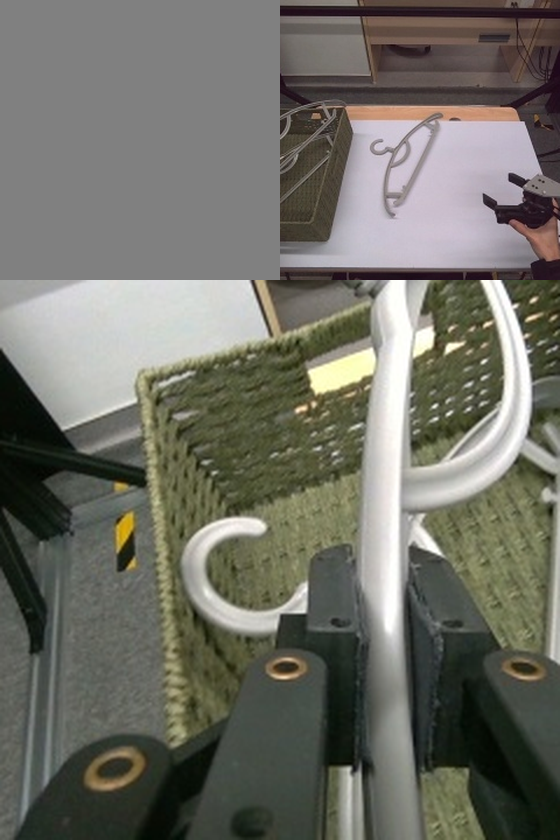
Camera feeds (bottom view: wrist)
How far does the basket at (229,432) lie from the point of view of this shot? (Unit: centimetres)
31.8 centimetres
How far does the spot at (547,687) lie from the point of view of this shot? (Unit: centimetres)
6.6 centimetres
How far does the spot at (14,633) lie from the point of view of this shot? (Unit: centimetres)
119.1 centimetres
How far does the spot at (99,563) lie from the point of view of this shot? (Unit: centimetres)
124.3 centimetres
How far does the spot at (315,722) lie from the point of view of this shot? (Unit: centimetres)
6.2 centimetres
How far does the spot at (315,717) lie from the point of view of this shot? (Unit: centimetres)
6.3 centimetres
